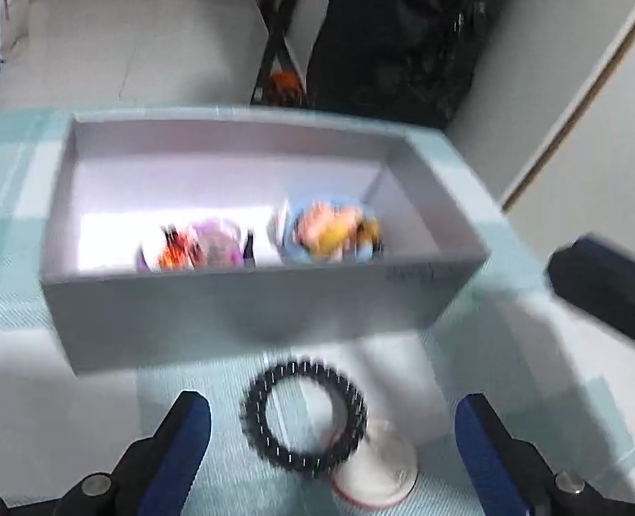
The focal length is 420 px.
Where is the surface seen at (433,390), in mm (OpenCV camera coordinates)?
(58, 66, 195)

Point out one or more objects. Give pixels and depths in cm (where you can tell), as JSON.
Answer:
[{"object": "open grey box", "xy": [264, 310], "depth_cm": 15.3}, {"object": "black beaded bracelet", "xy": [255, 418]}]

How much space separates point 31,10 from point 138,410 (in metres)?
2.136

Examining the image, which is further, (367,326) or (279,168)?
(279,168)

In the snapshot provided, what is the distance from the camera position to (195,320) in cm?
14.4

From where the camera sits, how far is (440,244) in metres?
0.208

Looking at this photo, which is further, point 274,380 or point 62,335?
point 274,380

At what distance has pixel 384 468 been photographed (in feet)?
0.514

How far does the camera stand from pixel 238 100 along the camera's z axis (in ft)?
3.842

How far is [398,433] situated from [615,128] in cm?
49.1

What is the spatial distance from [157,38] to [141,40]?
67mm

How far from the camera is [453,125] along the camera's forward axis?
1.872 feet

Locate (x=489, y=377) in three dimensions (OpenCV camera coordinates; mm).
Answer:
(96, 65, 211)

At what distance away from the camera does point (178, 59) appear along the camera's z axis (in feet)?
4.140

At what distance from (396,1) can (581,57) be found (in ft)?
0.731

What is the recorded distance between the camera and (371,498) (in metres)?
0.146

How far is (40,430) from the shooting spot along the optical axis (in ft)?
0.411

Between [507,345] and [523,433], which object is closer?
[523,433]
